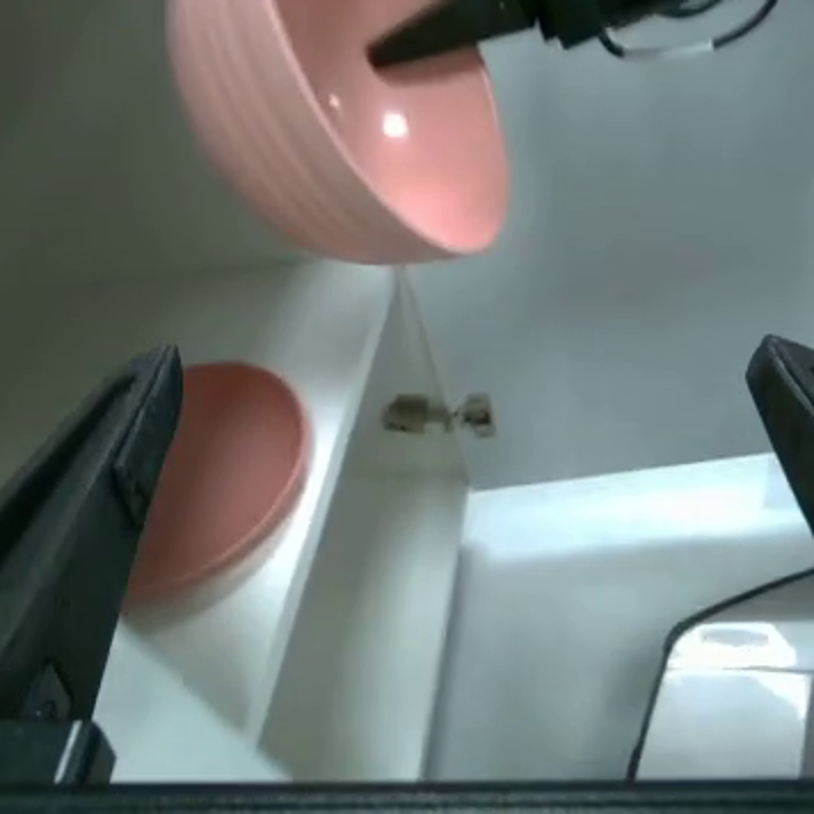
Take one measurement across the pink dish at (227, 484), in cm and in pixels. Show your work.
Real size: about 14.1 cm
Edges: (200, 588), (258, 369)
Size in the image = sqrt((258 - 200)^2 + (588 - 369)^2) = 227 px
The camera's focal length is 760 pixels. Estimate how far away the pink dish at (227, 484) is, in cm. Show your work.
Depth = focal length * real size / size in the image = 760 * 14.1 / 227 = 47.2 cm
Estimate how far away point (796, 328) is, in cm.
61.7
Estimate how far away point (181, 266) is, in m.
0.612
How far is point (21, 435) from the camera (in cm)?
55.2
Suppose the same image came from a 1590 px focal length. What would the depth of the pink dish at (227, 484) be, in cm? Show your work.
Depth = focal length * real size / size in the image = 1590 * 14.1 / 227 = 98.8 cm
